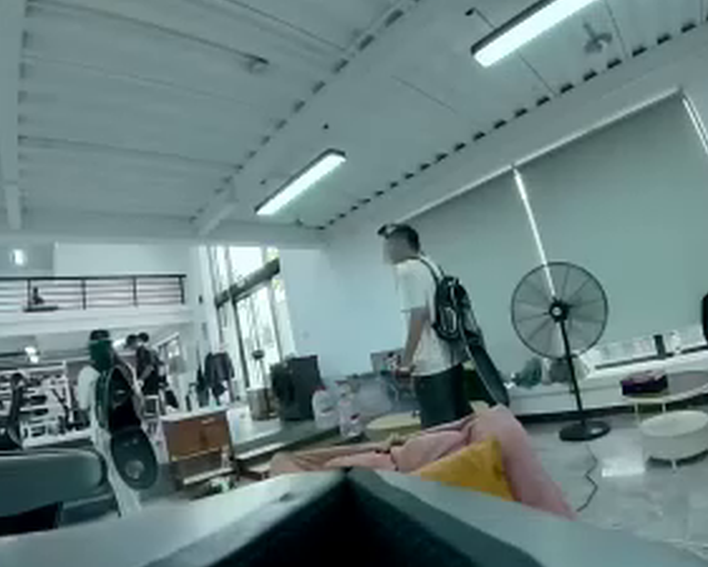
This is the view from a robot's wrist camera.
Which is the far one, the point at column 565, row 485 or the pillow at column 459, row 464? point at column 565, row 485
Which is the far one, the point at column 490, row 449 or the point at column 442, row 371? point at column 442, row 371
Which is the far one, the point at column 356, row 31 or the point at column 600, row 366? point at column 600, row 366
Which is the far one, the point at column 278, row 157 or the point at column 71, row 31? point at column 278, row 157
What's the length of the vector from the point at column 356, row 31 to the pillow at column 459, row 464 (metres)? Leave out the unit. 2.37
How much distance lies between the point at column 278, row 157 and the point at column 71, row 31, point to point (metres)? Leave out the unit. 1.89
